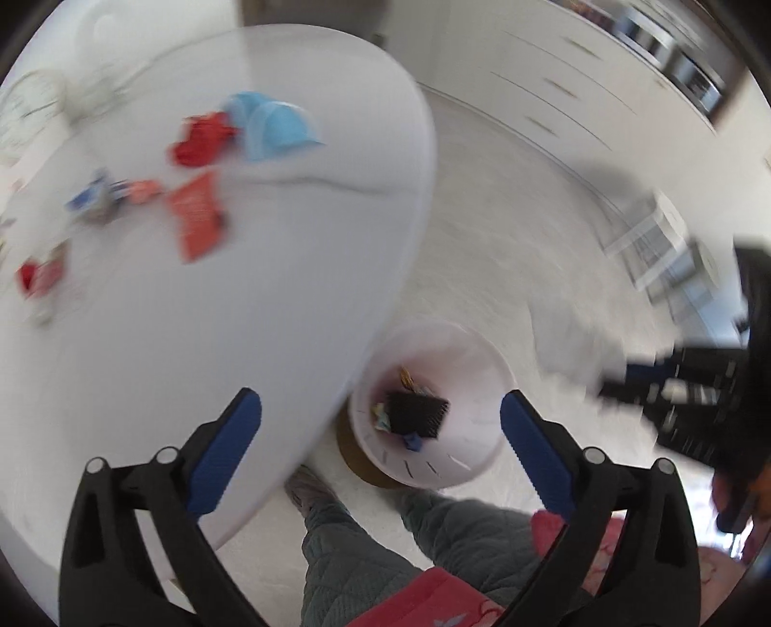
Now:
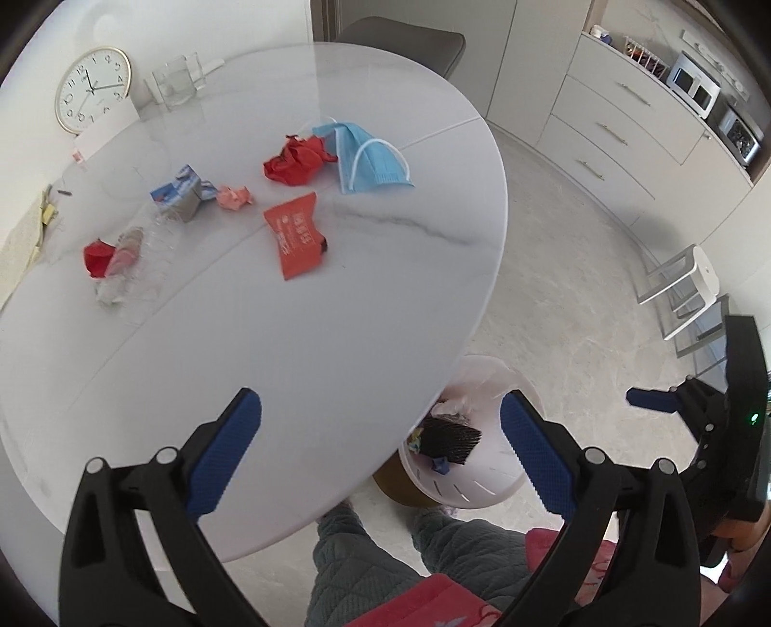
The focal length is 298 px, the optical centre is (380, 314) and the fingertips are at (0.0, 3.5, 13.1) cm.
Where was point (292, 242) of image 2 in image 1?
[193, 222]
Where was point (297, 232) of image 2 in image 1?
[194, 211]
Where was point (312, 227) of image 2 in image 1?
[210, 204]
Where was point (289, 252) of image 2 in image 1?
[190, 233]
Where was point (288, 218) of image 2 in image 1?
[188, 200]
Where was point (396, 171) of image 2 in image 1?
[298, 130]
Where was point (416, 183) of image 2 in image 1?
[324, 140]
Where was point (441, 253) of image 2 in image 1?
[350, 207]
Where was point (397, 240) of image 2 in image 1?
[302, 201]
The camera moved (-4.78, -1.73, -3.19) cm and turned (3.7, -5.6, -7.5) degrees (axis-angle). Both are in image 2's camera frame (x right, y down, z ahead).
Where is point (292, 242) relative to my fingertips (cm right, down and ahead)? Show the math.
Match in image 1: (193, 222)
Lens distortion: too large to triangulate
Depth ≈ 25.5 cm
Right of the camera ≈ -7.9 cm
Down from the camera ≈ -6.5 cm
From the fingertips = (right, down, depth) - fingertips = (-7.9, -6.5, 25.5) - (0.0, 3.5, 13.1) = (-7.9, -10.0, 12.4) cm
Between the fingers? no
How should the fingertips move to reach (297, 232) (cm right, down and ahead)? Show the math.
Match in image 1: (194, 211)
Lens distortion: too large to triangulate
Depth ≈ 25.5 cm
Right of the camera ≈ -7.5 cm
Down from the camera ≈ -7.4 cm
From the fingertips = (right, down, depth) - fingertips = (-7.5, -7.4, 25.5) - (0.0, 3.5, 13.1) = (-7.5, -10.9, 12.4) cm
Between the fingers? no
